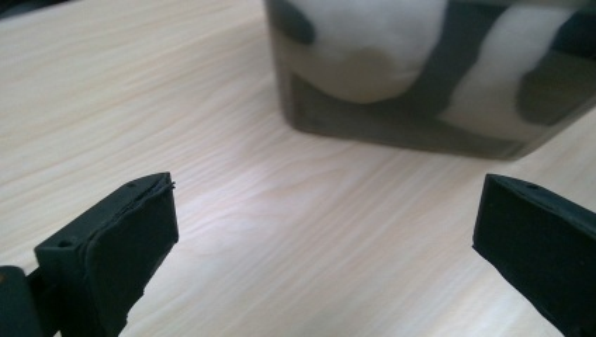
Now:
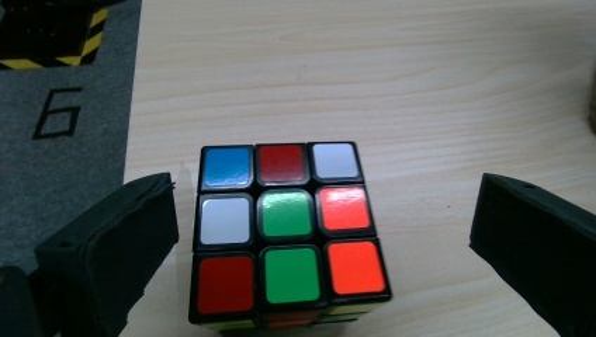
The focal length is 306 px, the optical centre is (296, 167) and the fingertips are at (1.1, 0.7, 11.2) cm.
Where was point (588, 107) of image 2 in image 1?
[283, 101]
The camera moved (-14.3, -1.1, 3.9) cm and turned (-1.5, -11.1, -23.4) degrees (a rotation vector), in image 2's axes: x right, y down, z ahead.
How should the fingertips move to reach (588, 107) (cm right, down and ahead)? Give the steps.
Match in image 1: (283, 101)
Lens distortion: small
Without the rotation = (283, 101) rotated by (1.5, 11.1, 23.4) degrees = (371, 104)
Parallax in x = 371 - 588 = -217 px
Pixels from centre = 371 - 296 = 75 px
Depth = (focal length * move right - pixels from centre * move ahead) / parallax = (306 * (-14.3) - 75 * 3.9) / (-217) = (-4375.8 - 292.5) / (-217) = -4668.3 / (-217) = 21.5 cm
Right of the camera ≈ 20.7 cm
Down from the camera ≈ -4.3 cm
Offset = (right, down, depth) - fingertips = (20.7, -4.3, 21.5) - (1.1, 0.7, 11.2) = (19.6, -5.0, 10.3) cm
Would the fingertips close on that exact spot? no
